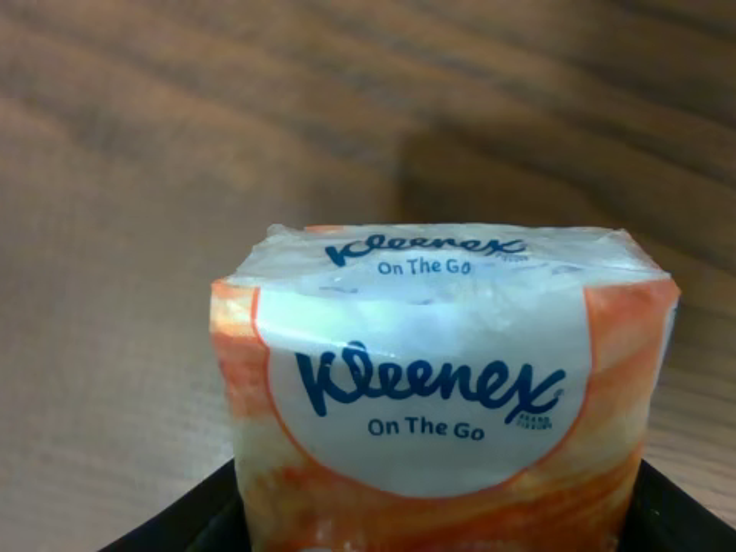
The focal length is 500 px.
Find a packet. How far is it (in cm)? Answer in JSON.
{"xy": [440, 350], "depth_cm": 5.7}
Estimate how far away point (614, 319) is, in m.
0.058
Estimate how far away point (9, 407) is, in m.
0.125
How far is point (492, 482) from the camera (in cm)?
6.1
